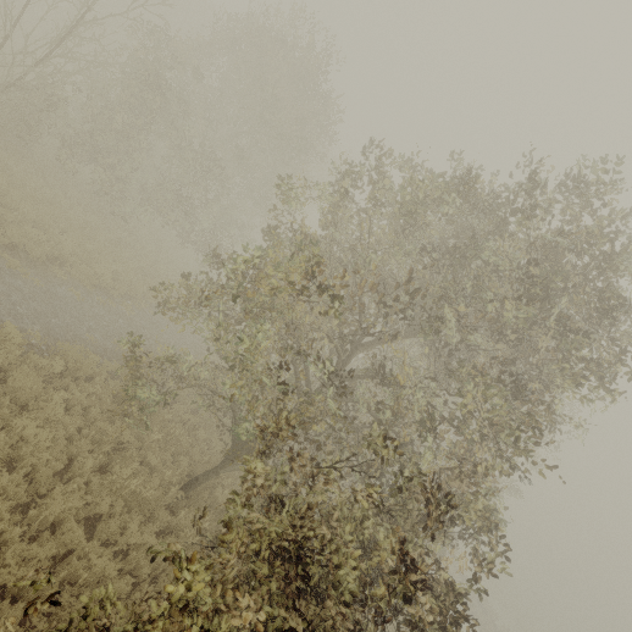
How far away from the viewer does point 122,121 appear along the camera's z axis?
54.6 ft

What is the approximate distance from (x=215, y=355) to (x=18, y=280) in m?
10.5

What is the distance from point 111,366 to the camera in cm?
1197

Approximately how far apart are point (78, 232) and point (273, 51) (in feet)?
40.0

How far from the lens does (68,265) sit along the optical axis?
1432 centimetres

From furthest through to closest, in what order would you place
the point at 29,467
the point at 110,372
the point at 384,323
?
the point at 110,372 > the point at 29,467 > the point at 384,323

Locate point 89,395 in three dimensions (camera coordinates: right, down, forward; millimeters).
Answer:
(-5974, 2079, 10938)

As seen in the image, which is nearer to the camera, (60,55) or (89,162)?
(60,55)

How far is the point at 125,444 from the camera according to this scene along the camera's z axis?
10.4 meters

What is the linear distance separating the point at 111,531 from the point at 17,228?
9.17 meters

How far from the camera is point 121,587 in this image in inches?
299

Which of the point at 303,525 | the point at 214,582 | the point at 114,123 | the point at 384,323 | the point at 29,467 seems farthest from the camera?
the point at 114,123

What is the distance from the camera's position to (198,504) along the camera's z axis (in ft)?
37.3

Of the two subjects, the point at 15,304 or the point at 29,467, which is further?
the point at 15,304

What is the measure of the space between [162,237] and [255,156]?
7.65 meters

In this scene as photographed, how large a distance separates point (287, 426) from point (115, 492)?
5.90 m

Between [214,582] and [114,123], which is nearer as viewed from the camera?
[214,582]

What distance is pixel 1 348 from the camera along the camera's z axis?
9.33m

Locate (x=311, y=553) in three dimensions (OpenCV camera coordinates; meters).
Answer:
(-0.03, 2.84, 4.85)

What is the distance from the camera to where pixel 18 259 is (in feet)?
40.2

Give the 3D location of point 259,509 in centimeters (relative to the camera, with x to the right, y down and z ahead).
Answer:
(-122, 424, 894)

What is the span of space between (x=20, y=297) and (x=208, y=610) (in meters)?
10.6

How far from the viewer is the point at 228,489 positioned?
12602 mm
